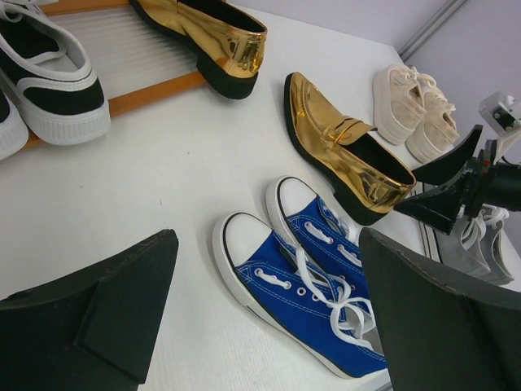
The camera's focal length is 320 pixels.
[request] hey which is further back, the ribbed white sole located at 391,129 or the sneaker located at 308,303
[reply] the ribbed white sole
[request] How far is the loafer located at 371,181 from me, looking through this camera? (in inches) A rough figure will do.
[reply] 18 in
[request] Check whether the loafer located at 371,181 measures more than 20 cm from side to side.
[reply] nope
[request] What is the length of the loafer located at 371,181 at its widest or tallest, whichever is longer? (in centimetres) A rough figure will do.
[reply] 28 cm
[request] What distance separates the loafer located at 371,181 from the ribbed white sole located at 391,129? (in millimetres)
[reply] 235 mm
